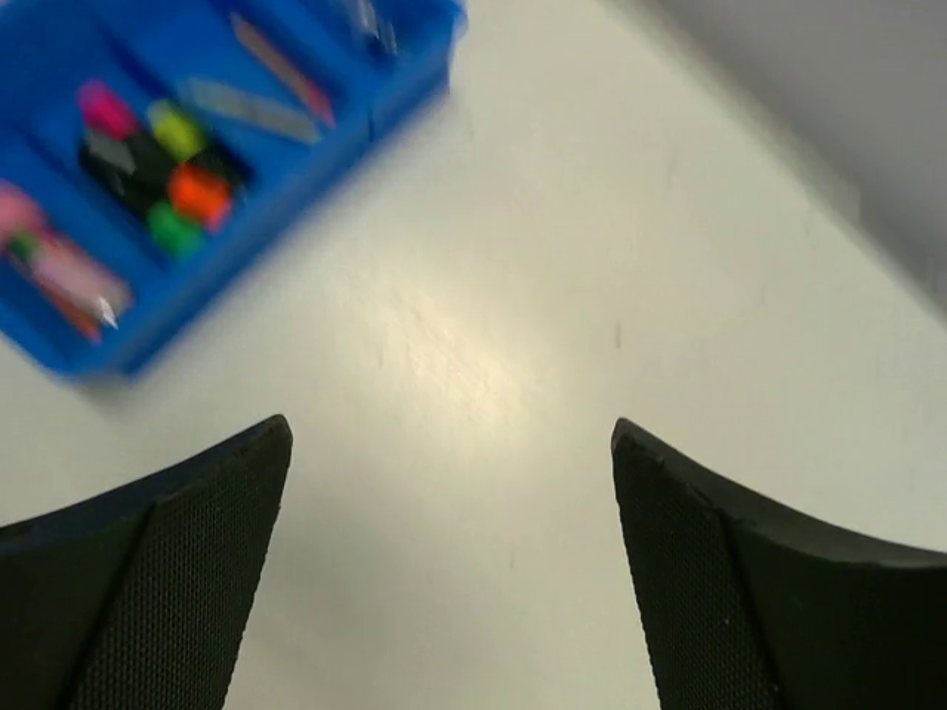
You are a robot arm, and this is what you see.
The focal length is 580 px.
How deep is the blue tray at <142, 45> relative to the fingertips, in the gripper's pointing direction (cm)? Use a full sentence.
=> Depth-wise, along the approach, the blue tray at <142, 45> lies in front of the fingers by 37.3 cm.
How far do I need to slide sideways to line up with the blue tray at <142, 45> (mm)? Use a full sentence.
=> The off-center distance of the blue tray at <142, 45> from the gripper centerline is 244 mm left.
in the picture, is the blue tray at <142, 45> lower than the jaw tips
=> No.
